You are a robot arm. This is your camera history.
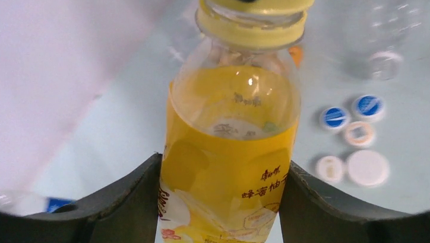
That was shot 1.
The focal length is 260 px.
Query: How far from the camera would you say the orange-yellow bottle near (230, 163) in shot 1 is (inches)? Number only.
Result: 3.7
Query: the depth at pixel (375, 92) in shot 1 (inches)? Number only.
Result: 11.4
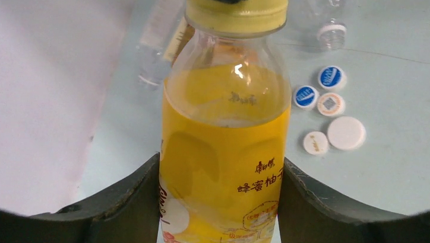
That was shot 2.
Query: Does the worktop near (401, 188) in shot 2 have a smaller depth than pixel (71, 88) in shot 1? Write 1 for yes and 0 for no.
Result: 1
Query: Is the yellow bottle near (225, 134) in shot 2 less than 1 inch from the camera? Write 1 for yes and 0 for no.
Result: 0
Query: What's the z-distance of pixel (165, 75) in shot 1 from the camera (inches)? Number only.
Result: 20.8
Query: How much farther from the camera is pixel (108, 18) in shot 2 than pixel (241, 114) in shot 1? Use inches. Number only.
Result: 21.1
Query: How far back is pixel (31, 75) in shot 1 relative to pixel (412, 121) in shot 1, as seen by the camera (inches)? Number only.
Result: 12.0
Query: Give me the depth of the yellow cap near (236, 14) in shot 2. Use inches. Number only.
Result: 2.9
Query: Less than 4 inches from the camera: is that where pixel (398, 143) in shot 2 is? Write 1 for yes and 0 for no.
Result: 0
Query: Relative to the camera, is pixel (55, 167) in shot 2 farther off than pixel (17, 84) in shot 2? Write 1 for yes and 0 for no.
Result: 1
